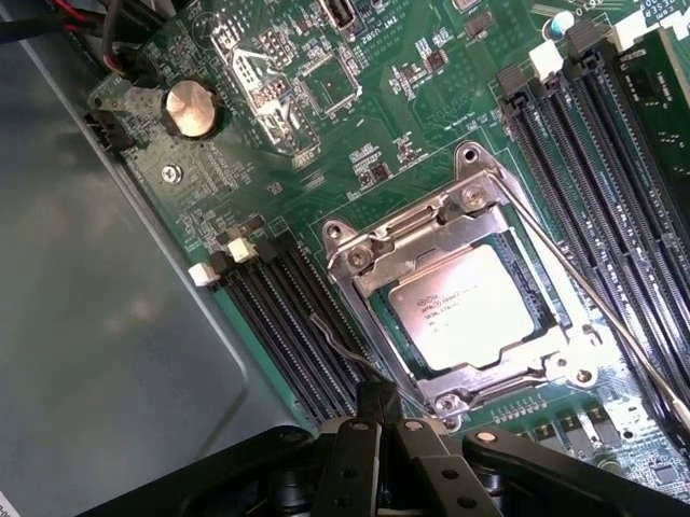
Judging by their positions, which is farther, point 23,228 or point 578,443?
point 578,443

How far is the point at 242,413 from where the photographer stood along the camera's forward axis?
0.564 feet

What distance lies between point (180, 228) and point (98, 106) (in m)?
0.058

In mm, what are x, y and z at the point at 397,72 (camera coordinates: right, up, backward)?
(18, 64, -143)

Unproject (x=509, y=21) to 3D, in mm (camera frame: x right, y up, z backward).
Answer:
(52, 76, -131)

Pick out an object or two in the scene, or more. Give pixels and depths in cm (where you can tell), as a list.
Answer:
- thin lever wire [604, 312]
- cpu [460, 312]: 15.5 cm

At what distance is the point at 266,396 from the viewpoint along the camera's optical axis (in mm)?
189

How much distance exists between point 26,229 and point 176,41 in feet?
0.277

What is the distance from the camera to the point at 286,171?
0.161 metres

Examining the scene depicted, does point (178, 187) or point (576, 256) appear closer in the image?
point (576, 256)

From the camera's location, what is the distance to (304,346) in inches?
7.07

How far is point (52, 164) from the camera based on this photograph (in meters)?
0.146

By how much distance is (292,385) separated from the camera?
187 mm

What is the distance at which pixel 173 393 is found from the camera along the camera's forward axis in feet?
0.480

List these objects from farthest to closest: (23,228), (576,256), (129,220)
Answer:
1. (129,220)
2. (576,256)
3. (23,228)

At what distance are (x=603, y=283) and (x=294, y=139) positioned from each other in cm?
12.1

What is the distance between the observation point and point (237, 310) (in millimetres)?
182

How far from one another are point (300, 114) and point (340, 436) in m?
0.110
